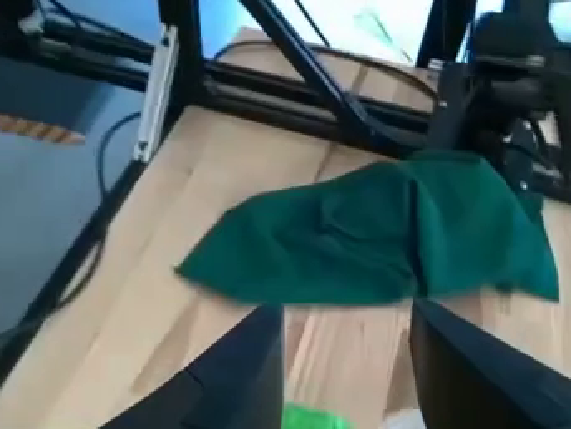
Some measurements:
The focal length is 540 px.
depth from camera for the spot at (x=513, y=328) 511mm
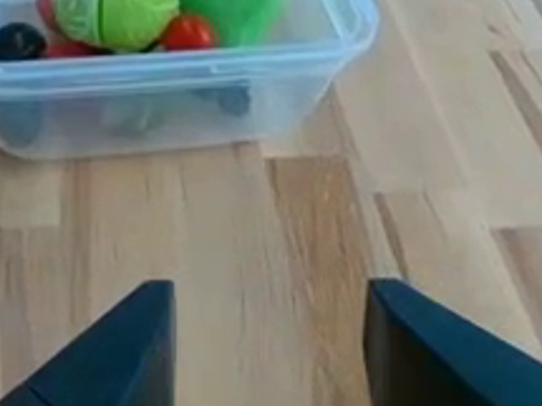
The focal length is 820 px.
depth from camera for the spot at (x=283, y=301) 310mm
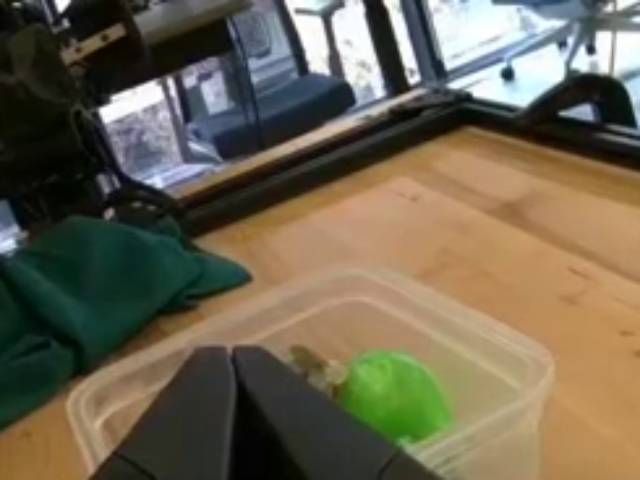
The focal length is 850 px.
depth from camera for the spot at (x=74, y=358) 565mm
